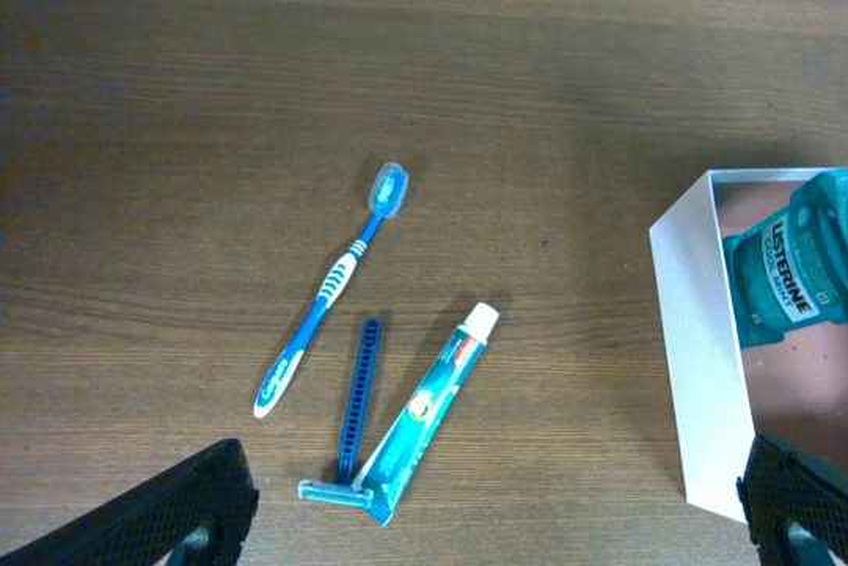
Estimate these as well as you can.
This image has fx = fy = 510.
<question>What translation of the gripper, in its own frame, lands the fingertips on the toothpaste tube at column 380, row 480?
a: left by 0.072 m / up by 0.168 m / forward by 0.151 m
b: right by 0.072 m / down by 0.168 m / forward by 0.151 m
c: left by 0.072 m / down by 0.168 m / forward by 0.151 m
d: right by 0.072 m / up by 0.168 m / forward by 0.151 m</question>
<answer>c: left by 0.072 m / down by 0.168 m / forward by 0.151 m</answer>
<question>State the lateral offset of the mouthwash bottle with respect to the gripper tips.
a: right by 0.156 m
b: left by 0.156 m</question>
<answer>a: right by 0.156 m</answer>
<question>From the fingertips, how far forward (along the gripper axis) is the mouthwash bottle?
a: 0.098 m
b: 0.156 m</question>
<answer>b: 0.156 m</answer>
